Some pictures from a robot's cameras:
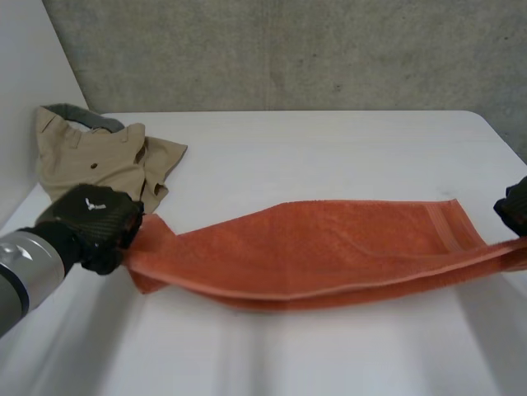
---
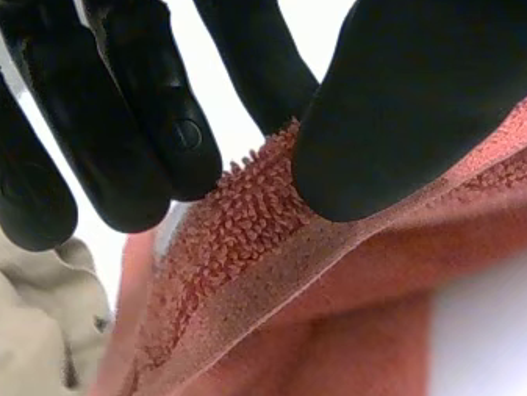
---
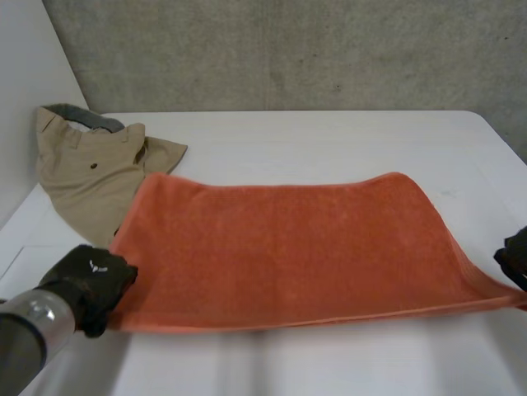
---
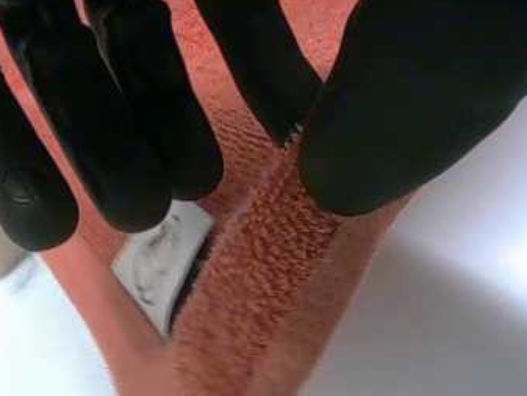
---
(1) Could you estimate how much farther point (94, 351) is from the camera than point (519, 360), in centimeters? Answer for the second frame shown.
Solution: 7.9
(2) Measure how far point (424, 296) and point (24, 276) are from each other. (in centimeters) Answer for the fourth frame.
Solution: 17.5
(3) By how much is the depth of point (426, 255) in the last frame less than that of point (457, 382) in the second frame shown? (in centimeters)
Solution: 5.6
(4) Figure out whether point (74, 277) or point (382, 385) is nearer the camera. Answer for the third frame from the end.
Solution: point (382, 385)
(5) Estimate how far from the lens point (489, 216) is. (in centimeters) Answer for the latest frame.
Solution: 18.3
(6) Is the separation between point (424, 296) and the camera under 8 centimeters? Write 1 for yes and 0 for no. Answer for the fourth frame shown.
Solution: 0
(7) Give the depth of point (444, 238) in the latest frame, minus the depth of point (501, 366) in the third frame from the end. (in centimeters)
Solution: -5.3
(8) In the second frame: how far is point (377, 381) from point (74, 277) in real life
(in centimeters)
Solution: 20.7
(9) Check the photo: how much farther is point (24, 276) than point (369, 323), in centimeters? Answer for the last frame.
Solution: 8.0
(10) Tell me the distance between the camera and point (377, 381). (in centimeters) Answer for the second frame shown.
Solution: 25.0
